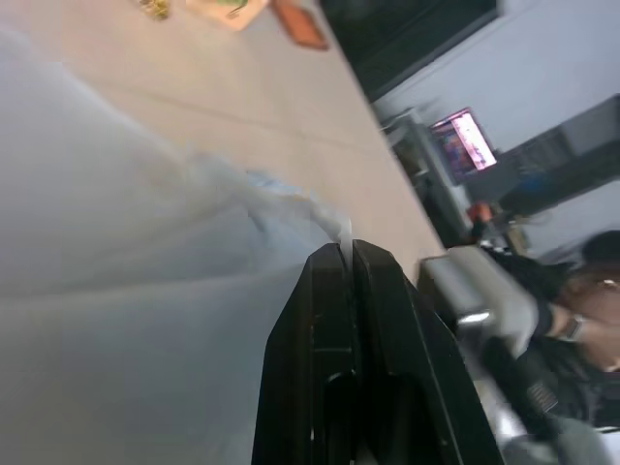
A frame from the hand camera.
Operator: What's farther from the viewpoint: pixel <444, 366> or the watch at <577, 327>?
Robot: The watch at <577, 327>.
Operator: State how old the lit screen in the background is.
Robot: I can't tell the screen's age from this photo.
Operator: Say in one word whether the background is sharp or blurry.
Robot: Blurry
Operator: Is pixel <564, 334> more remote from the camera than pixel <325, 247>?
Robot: Yes.
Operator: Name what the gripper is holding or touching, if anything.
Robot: a pale, cloth-like sheet
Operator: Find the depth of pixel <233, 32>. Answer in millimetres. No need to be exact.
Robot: 393 mm.
